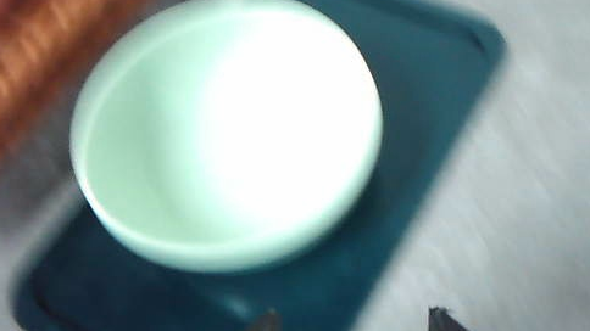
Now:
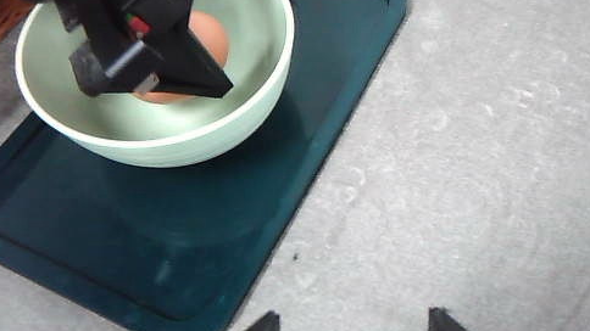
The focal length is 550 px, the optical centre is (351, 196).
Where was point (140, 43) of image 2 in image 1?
moved
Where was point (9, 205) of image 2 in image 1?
[69, 280]
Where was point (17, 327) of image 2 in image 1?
out of view
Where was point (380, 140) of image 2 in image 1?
[466, 218]
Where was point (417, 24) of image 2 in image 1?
[513, 74]
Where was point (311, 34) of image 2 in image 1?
[390, 87]
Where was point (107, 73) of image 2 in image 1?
moved
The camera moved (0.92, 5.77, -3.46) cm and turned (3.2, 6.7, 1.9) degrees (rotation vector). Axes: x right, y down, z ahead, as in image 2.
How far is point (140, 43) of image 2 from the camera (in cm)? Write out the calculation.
Match in image 1: it moved, so can't triangulate
Depth ≈ 22.0 cm
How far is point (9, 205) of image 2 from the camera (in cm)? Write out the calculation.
Match in image 1: (69, 280)
Lens distortion: small
Corrected for the turn = (69, 280) rotated by (-3.2, -6.7, -1.9) degrees = (-18, 330)
Shift in y = 330 − 205 = 125 px
Pixels from centre = 330 − 196 = 134 px
Depth = (focal length × move down − pixels from centre × move ahead) / shift = (550 × 5.77 − 134 × (-3.46)) / 125 = (3173.5 − (-463.64)) / 125 = 3637.14 / 125 = 29.1 cm
